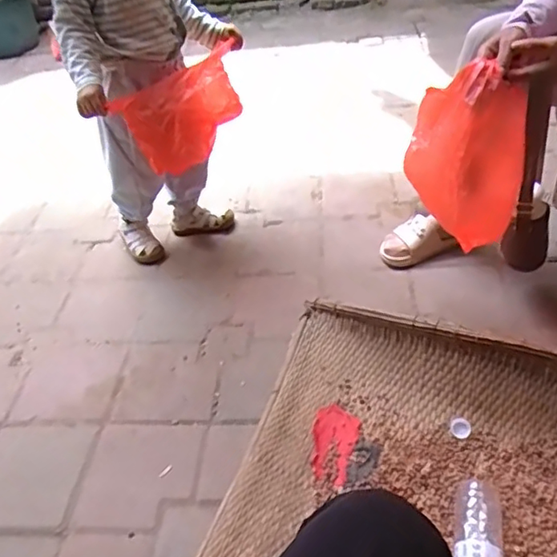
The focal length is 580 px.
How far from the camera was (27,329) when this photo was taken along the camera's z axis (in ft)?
4.462

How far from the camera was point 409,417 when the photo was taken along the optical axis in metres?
1.021

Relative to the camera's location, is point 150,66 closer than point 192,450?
No

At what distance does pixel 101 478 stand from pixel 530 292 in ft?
3.081

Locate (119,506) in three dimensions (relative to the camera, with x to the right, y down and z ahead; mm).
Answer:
(-263, 378, 977)

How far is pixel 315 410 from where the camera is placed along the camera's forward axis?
1.046 metres

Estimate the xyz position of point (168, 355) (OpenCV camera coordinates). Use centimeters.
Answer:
(-23.2, 16.3, 123.1)

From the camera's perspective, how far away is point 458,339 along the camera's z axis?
0.991 m

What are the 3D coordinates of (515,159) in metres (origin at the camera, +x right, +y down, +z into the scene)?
(0.408, -0.205, 0.975)

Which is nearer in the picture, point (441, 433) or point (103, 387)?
point (441, 433)

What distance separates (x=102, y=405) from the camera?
1155 millimetres

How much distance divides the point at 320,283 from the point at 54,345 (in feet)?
2.035

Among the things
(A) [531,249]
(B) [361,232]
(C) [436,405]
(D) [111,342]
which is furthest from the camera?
(B) [361,232]

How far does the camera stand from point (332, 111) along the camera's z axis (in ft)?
6.276

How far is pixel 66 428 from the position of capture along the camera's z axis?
111.8cm

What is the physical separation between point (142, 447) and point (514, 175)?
2.707 feet

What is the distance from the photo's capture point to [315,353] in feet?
3.691

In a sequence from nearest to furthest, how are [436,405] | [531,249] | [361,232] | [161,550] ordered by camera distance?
[161,550] < [436,405] < [531,249] < [361,232]

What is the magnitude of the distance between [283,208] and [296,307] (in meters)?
0.409

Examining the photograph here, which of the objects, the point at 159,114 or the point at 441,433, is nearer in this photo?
the point at 441,433

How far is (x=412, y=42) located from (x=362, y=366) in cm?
189.7

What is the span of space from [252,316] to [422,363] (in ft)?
1.363

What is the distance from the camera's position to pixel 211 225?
1556 mm
